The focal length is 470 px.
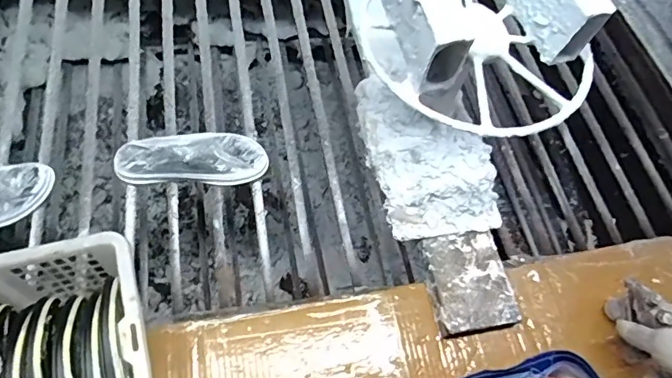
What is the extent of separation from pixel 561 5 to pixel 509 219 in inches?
31.59

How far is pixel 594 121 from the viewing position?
915mm

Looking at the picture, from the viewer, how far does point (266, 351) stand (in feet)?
2.03

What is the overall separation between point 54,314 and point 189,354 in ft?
0.60

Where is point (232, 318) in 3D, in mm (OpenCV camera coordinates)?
(-139, 174, 632)

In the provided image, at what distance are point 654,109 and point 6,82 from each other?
4.664ft

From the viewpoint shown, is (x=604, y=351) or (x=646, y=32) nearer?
(x=604, y=351)

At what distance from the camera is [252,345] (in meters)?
0.62

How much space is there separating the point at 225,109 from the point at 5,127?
0.54 metres

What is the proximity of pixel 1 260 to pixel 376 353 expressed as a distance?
44.5cm

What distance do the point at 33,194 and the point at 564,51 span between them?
0.75 meters

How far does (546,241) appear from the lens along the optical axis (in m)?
1.20

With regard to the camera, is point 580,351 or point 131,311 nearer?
point 131,311

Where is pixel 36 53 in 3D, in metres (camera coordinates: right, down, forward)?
(-0.790, -0.357, 1.246)

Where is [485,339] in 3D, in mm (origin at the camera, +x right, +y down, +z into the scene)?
(207, 208, 655)

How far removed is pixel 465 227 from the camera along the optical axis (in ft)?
2.27

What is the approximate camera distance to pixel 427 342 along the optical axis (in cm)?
64.4

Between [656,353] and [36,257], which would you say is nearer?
[36,257]

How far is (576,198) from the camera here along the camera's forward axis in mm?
1198

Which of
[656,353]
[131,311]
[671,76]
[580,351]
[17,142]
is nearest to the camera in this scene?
[131,311]

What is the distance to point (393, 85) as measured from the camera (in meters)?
0.51

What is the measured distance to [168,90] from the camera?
851 millimetres

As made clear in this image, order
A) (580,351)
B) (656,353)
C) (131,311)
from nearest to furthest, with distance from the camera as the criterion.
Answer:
(131,311) < (656,353) < (580,351)
